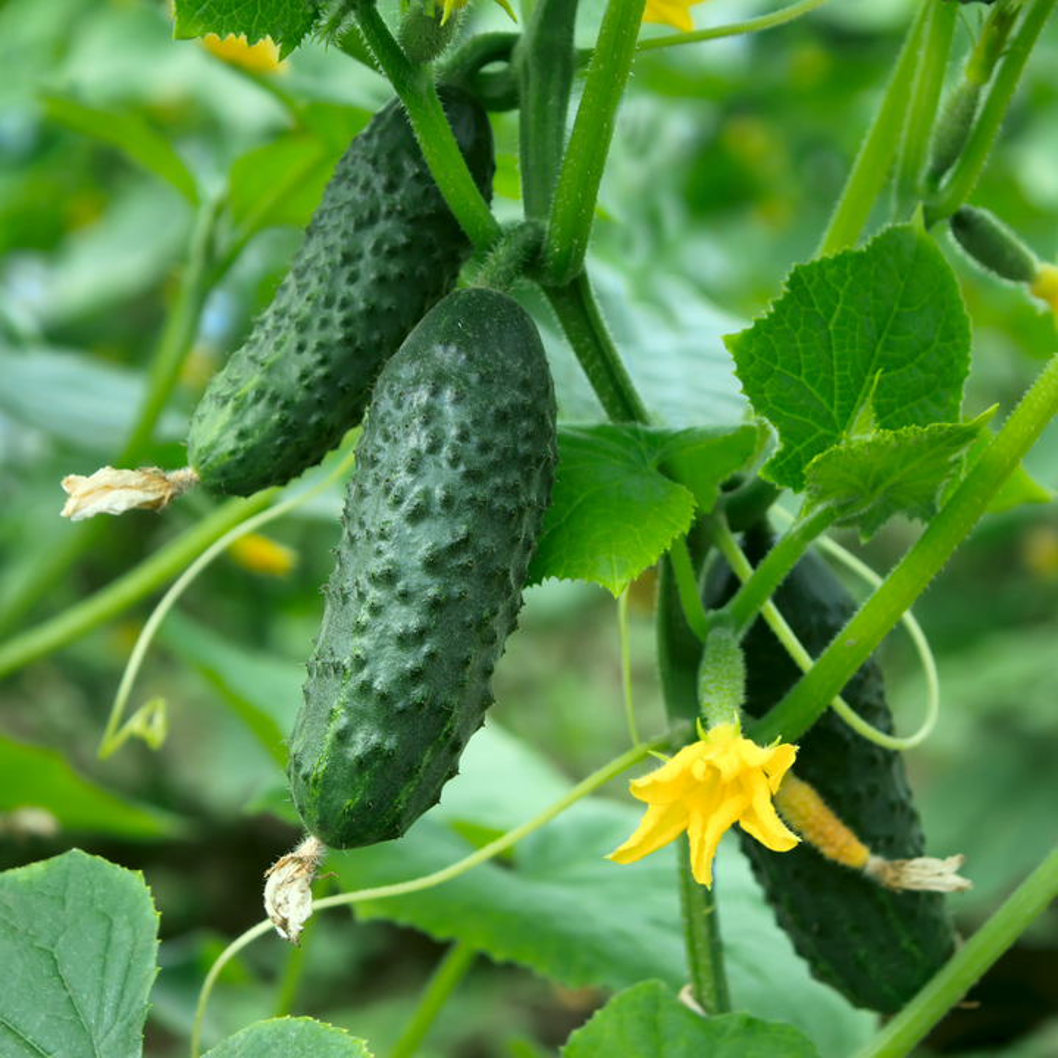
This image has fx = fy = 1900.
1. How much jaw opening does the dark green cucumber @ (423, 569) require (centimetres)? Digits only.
3.7
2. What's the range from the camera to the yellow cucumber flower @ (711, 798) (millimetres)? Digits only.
370
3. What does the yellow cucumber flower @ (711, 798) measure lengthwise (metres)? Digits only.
0.041
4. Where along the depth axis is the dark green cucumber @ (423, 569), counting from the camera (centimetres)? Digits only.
36.9
